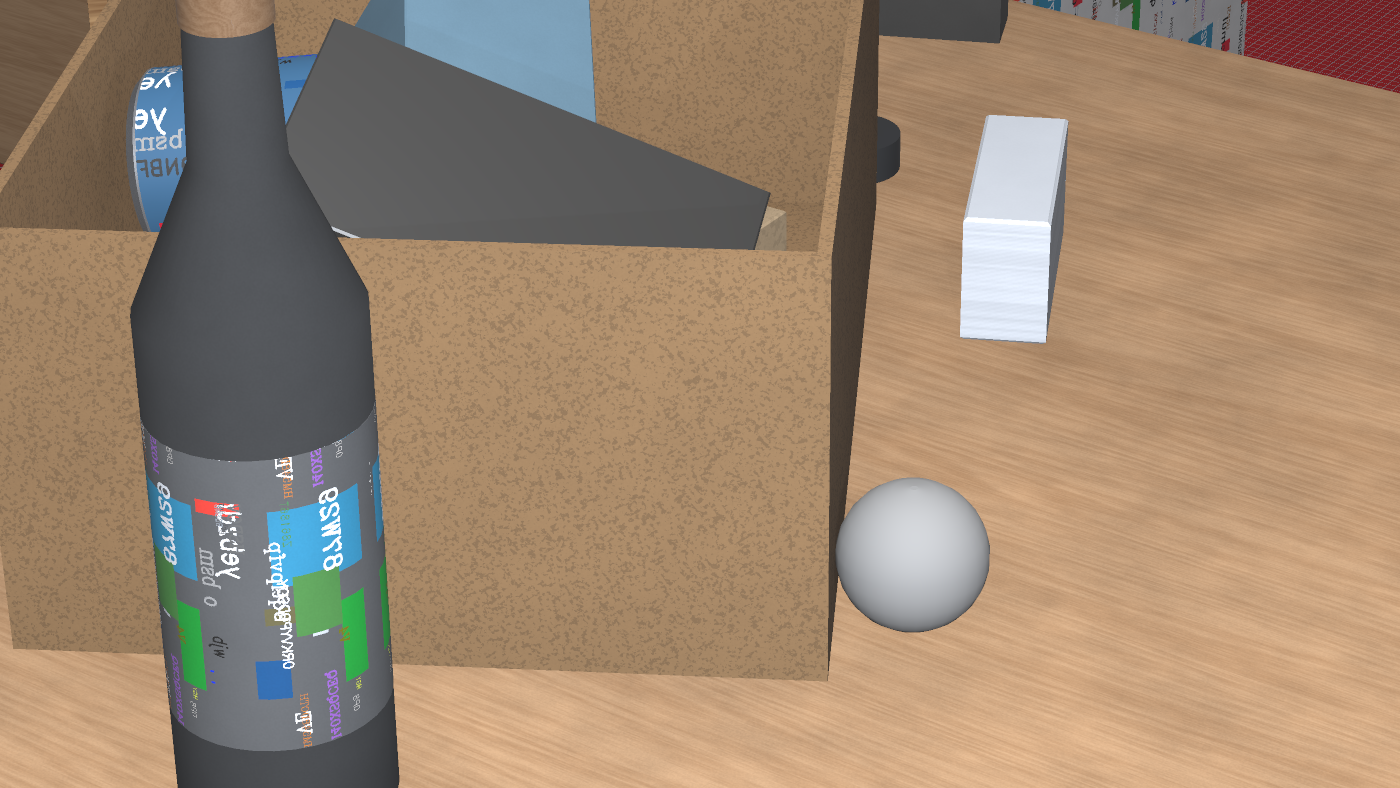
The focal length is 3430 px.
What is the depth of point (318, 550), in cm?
110.2
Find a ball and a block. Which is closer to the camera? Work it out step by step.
Ball: at (912, 555), depth ≈ 123.1 cm
Block: at (1014, 229), depth ≈ 144.0 cm
Comparison: 123.1 < 144.0
Closer: ball
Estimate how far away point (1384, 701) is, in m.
1.22
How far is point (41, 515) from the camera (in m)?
1.23
